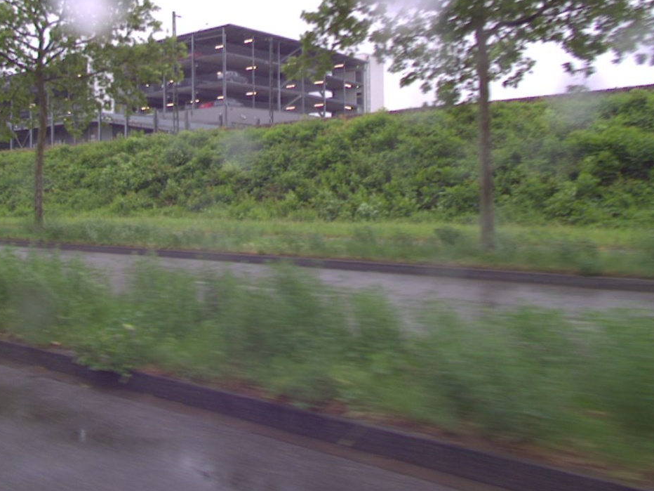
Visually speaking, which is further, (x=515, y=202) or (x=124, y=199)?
(x=124, y=199)

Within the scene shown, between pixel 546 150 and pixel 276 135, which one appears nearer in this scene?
pixel 546 150

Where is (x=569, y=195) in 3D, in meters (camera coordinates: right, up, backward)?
(8.03, 1.70, -25.16)

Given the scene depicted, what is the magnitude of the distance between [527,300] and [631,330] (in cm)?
149

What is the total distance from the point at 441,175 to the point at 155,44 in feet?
46.1

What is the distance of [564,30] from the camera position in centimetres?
1569

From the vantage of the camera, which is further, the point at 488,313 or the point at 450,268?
the point at 488,313

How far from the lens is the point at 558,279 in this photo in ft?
37.9

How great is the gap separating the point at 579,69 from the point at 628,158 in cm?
1312

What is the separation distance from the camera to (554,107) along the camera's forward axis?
3228 cm

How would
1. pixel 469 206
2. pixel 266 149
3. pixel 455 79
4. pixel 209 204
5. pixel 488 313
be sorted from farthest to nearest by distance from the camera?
pixel 266 149 > pixel 209 204 > pixel 469 206 > pixel 455 79 > pixel 488 313

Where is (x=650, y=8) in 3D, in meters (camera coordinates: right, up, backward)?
(6.14, 4.48, -14.31)

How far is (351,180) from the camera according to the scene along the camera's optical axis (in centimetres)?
3286

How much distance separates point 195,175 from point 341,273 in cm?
2712

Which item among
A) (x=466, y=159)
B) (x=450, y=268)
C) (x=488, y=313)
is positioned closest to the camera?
(x=450, y=268)

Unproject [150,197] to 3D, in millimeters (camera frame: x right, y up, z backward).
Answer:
(-10248, 2685, -39588)

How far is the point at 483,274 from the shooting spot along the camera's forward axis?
474 inches

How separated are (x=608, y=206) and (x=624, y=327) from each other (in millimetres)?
14330

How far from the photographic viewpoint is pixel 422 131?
34.4m

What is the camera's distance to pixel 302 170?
35.2 m

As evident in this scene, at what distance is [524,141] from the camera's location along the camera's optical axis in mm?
30190

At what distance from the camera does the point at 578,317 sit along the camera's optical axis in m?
11.9

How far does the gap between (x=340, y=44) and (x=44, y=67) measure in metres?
11.7
